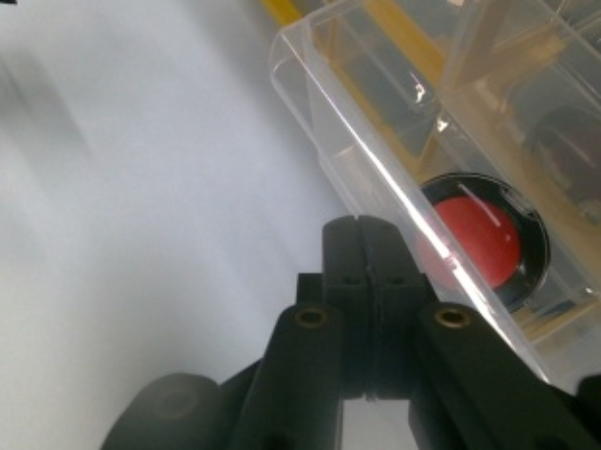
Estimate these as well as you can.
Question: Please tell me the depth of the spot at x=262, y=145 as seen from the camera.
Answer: about 33.3 centimetres

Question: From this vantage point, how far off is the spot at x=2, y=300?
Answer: about 30.1 centimetres

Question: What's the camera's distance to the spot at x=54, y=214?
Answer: about 32.3 centimetres

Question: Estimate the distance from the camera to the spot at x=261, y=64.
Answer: about 36.1 centimetres

